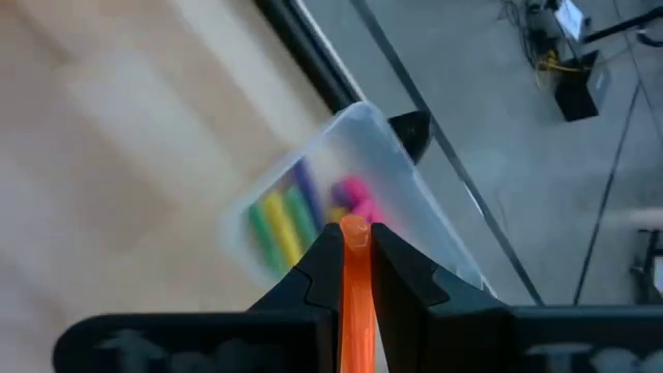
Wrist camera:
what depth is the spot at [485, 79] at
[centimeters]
203.3 cm

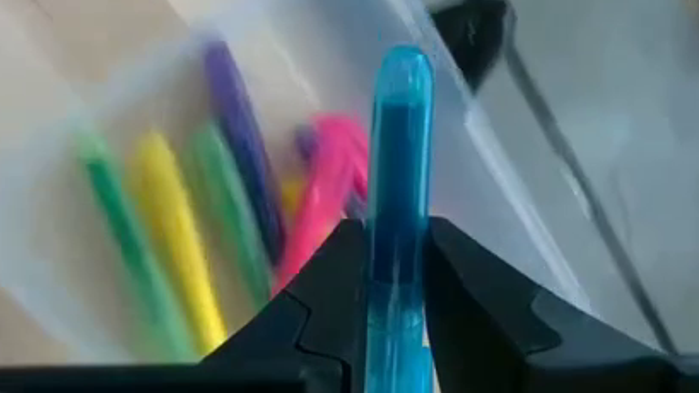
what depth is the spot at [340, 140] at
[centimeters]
20.8 cm

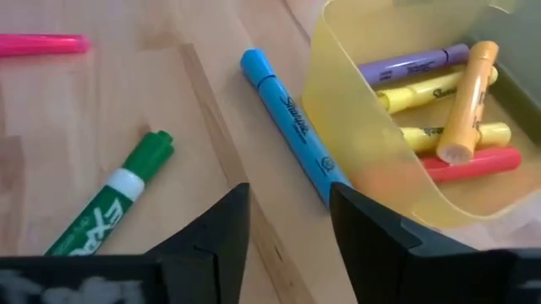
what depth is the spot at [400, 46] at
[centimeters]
20.6 cm

